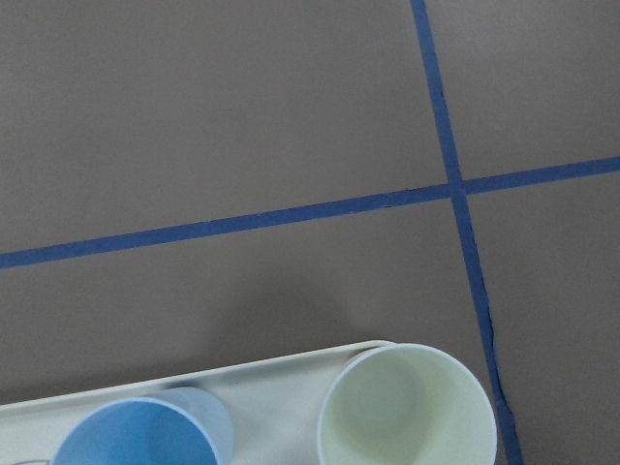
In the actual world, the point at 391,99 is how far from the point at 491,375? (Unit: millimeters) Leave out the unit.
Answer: 191
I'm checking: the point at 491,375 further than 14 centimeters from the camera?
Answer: Yes
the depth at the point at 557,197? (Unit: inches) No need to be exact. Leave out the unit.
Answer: 12
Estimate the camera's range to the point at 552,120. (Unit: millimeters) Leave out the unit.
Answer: 306
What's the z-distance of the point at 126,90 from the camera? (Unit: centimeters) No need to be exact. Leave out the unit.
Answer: 31
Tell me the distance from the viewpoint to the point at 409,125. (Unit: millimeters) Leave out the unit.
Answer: 305
